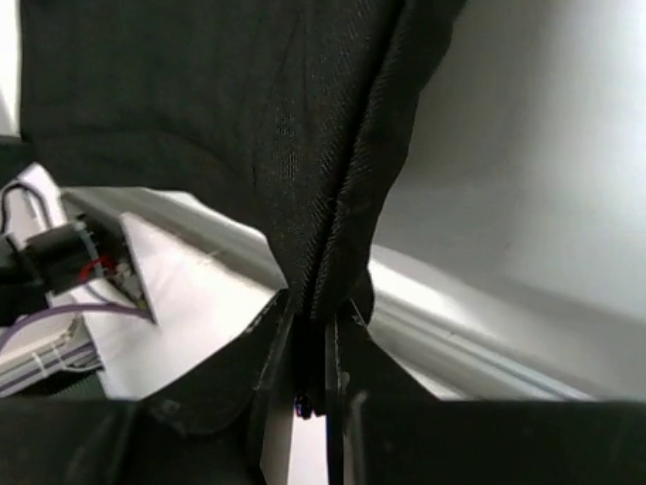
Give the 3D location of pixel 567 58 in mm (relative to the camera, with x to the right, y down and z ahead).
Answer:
(61, -46, 135)

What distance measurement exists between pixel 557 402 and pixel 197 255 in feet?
1.239

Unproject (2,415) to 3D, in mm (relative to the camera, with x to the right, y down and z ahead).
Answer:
(-19, 10, 34)

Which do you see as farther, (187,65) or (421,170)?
(187,65)

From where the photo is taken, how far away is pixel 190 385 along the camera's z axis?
0.083 metres

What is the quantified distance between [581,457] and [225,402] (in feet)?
0.168

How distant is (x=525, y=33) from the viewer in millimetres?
141

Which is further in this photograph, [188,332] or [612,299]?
[188,332]

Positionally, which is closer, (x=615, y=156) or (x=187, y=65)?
(x=615, y=156)

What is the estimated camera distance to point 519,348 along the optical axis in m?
0.189

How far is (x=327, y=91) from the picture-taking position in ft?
0.427

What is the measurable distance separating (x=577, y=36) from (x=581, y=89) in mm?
13

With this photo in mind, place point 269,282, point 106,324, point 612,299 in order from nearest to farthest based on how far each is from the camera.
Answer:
point 612,299 < point 269,282 < point 106,324

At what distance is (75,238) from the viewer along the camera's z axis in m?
0.541

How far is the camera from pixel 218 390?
0.261 ft

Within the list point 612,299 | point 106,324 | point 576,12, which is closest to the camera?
point 576,12

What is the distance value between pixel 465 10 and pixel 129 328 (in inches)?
24.43

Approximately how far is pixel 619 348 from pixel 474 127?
7.7 centimetres

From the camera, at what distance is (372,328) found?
0.851 ft

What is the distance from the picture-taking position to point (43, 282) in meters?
0.508

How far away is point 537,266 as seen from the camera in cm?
16.9

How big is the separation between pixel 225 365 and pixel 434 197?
0.392 ft

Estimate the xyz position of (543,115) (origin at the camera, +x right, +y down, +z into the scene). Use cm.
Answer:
(5.9, -3.4, 14.6)
